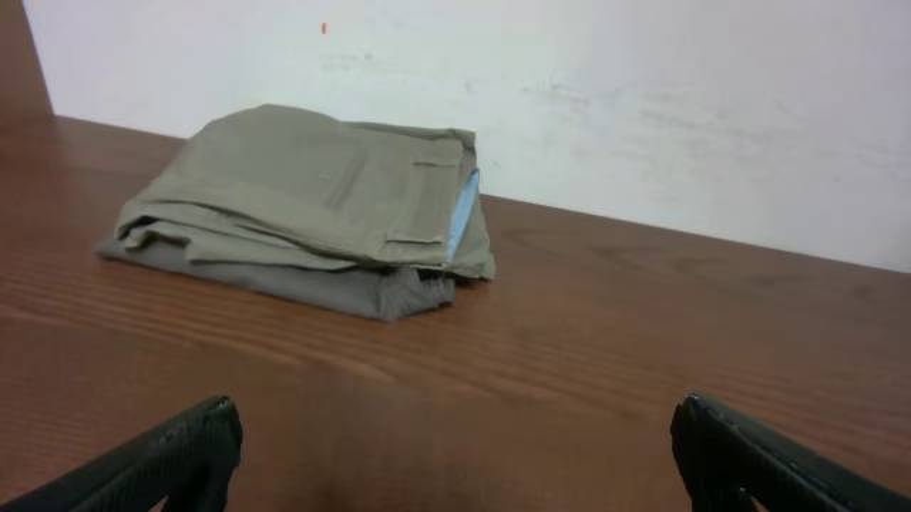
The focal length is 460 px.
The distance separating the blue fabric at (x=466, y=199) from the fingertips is 0.393 m.
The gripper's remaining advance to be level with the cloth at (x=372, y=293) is 0.250 m.
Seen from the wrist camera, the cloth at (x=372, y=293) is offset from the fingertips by 0.070 m to the left.
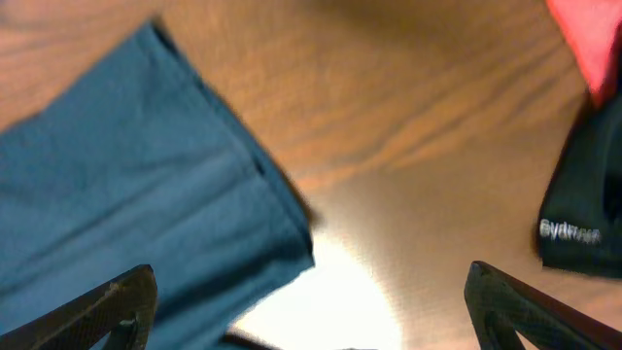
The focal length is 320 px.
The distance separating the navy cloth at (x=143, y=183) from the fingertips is 0.250 m.
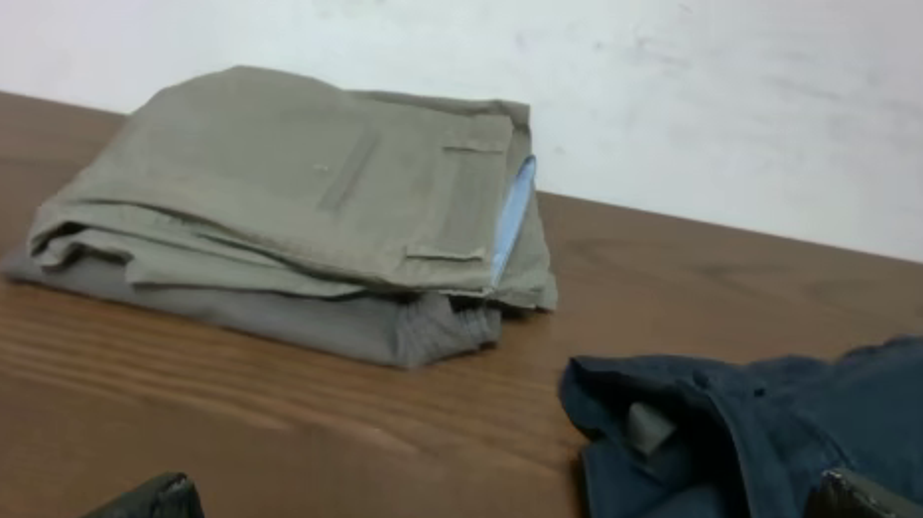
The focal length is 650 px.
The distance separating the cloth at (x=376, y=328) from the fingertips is 0.286 m.
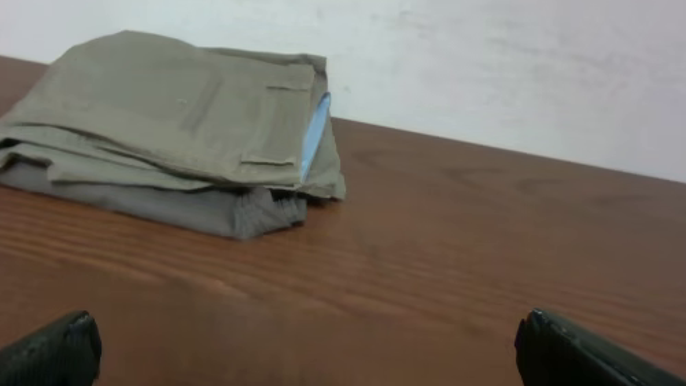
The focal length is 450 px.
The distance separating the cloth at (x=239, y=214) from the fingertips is 0.282 m.
